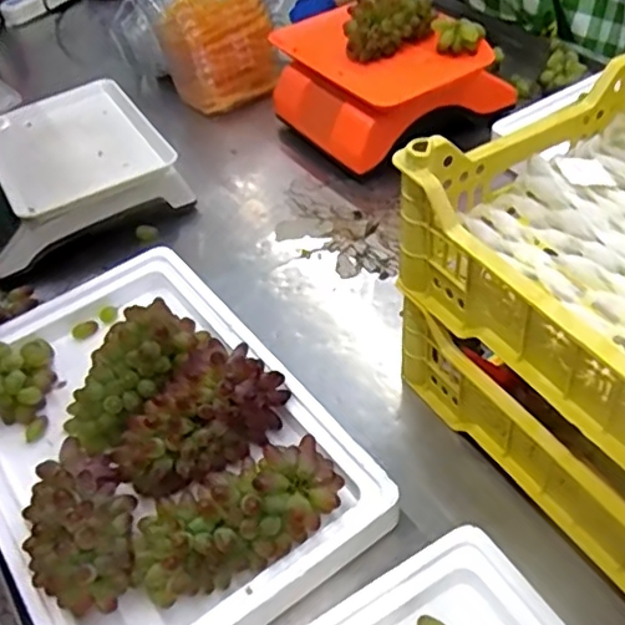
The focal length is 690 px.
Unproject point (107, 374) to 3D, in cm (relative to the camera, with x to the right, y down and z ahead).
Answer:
(-19.2, 5.8, 65.3)

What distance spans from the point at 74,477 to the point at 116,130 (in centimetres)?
59.3

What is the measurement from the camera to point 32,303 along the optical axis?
79.8 centimetres

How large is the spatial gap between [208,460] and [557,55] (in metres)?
0.879

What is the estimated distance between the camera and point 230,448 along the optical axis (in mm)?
632

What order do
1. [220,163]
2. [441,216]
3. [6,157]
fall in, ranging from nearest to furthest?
[441,216] → [6,157] → [220,163]

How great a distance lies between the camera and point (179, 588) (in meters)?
0.522

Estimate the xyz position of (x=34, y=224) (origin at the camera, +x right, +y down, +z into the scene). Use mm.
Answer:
(-335, -105, 856)

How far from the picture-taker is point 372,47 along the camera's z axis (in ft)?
3.159

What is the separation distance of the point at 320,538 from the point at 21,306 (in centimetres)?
44.7

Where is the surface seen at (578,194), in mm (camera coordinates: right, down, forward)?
(236, -104, 615)

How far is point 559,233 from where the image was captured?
0.591 meters

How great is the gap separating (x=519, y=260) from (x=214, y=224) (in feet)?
1.655

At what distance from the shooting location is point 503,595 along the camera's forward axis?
519 mm

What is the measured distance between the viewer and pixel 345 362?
758 mm

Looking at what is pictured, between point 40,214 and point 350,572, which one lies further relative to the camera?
point 40,214

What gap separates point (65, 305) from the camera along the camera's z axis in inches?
31.58

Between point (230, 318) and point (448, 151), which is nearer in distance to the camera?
point (448, 151)

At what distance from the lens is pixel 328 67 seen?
99.0 centimetres

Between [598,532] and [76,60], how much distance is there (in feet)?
4.592

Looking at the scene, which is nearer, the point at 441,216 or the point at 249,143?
the point at 441,216

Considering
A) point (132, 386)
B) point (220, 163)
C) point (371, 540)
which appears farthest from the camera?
point (220, 163)

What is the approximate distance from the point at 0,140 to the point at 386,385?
653mm
